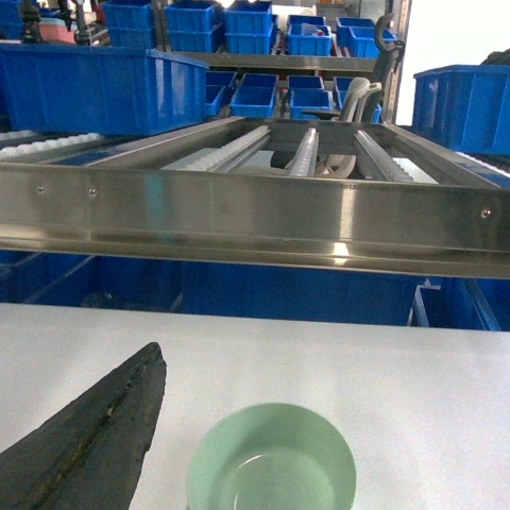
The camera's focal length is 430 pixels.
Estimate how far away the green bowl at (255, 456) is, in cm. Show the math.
Physical size ≈ 11.9 cm
Endpoints: (193, 456), (352, 456)
Apparent size = 352 − 193 = 159 px
Depth = focal length × physical size / apparent size = 430 × 11.9 / 159 = 32.2 cm
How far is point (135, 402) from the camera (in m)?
0.08
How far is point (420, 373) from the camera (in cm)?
45.0
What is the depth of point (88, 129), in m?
0.91
